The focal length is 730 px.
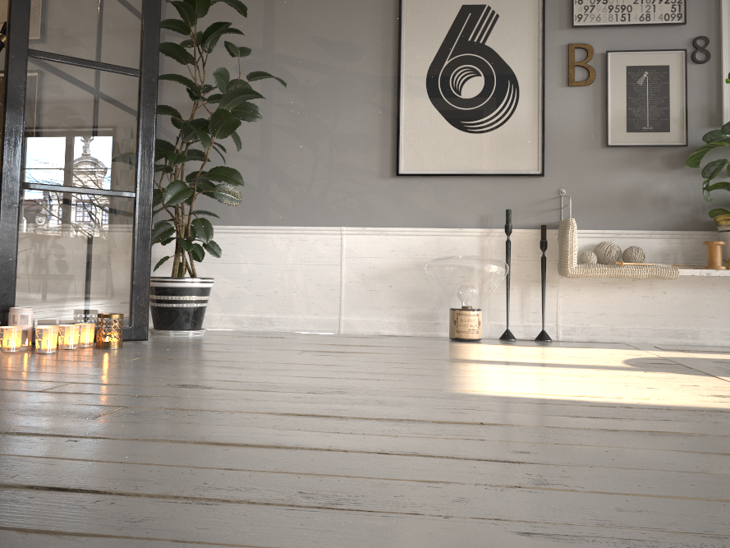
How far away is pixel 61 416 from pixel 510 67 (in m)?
3.18

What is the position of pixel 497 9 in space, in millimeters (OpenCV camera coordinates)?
(741, -1479, 4004)

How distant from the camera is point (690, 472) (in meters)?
1.26

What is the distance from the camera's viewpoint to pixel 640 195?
394 centimetres

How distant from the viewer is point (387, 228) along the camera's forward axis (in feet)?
13.3

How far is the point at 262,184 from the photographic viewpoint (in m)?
4.18

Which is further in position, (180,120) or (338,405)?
(180,120)

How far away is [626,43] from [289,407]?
316cm

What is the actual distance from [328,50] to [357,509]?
3.53m

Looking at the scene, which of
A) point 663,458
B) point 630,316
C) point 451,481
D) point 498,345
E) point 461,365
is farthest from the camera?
point 630,316

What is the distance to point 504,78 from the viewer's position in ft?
13.1

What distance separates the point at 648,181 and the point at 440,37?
138 centimetres

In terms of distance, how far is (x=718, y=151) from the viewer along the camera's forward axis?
3.89 m

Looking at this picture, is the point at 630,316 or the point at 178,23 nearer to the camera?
the point at 178,23

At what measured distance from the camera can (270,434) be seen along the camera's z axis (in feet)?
4.71

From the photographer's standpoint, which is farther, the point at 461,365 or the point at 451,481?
the point at 461,365

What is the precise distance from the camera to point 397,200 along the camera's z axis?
13.4 ft

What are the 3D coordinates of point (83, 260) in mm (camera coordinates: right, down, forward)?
(-1205, -60, 3079)

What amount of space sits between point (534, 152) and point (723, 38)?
1148mm

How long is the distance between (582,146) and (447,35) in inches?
38.2

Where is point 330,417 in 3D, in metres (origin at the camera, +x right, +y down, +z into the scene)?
(-0.08, 0.32, 1.64)

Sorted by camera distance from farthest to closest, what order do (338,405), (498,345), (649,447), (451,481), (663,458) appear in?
(498,345)
(338,405)
(649,447)
(663,458)
(451,481)

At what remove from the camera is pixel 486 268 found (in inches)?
141
